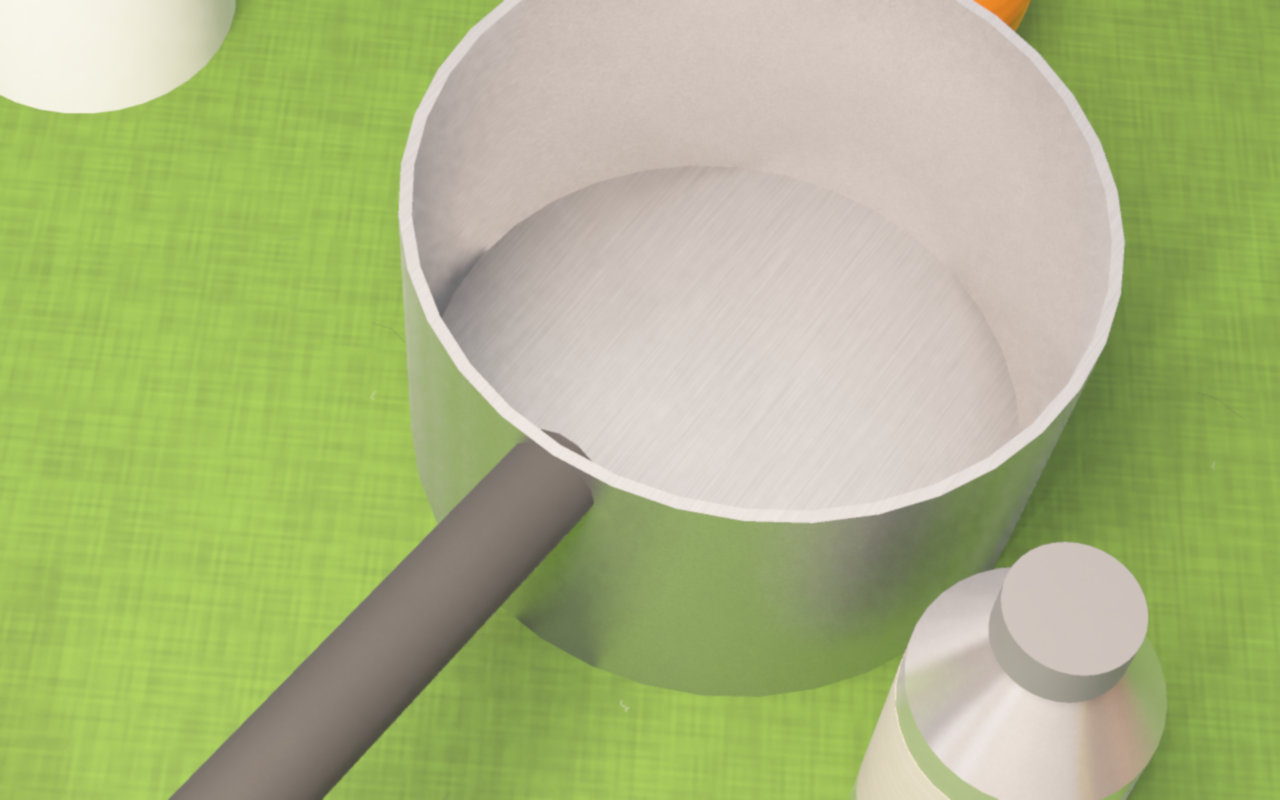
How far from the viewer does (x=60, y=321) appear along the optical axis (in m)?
0.651

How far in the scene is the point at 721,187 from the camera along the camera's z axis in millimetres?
685

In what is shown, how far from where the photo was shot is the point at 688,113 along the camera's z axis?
0.669 metres

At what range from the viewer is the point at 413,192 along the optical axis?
568mm

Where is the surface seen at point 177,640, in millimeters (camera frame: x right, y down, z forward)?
(-114, 59, 605)

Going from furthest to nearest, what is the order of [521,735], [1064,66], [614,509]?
[1064,66]
[521,735]
[614,509]

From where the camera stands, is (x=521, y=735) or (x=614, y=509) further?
(x=521, y=735)

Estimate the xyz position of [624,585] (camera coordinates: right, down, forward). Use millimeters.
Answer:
(-4, 43, 566)

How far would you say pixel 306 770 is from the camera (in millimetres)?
473

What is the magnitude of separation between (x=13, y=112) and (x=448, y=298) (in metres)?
0.138

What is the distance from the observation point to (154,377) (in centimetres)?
64.4

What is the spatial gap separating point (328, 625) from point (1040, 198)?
20.9cm

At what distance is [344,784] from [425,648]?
0.343 ft

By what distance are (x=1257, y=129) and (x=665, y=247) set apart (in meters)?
0.183

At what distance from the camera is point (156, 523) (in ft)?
2.038

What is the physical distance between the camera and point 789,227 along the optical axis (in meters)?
0.680

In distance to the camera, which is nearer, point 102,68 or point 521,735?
point 521,735

